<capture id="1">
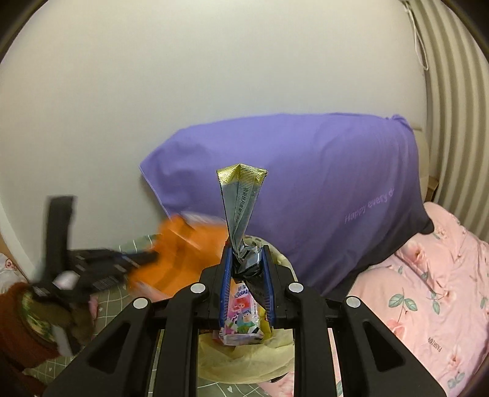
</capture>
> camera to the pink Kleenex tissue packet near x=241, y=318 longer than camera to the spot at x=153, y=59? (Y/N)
N
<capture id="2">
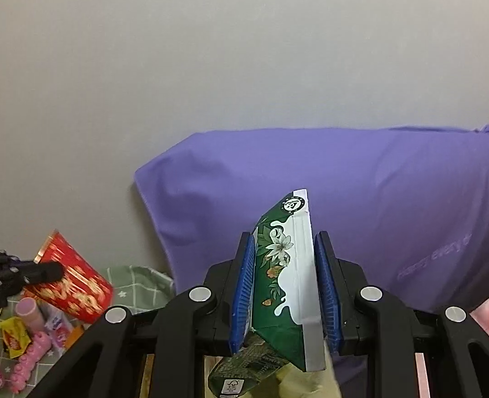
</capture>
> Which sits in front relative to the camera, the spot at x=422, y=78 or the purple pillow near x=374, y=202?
the purple pillow near x=374, y=202
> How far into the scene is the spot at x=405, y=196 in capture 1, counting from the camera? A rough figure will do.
55 centimetres
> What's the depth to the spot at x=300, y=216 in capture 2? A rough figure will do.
11 centimetres
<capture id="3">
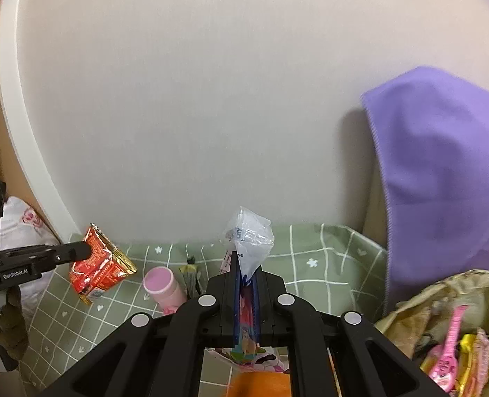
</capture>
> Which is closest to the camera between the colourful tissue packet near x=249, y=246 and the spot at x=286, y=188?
the colourful tissue packet near x=249, y=246
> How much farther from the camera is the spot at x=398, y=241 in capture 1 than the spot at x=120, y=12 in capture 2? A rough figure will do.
25 centimetres
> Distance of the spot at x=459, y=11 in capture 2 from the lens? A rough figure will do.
48 centimetres
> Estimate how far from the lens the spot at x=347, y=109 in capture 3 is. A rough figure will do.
22 centimetres
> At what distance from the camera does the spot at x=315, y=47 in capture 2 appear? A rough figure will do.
44 centimetres
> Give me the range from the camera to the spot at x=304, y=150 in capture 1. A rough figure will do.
38 centimetres
